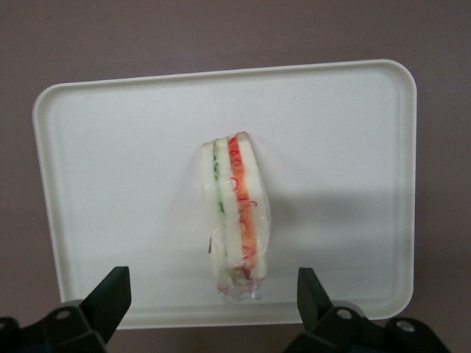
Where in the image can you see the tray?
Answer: column 110, row 147
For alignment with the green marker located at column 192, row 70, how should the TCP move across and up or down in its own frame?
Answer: I don't see the green marker anywhere in the frame.
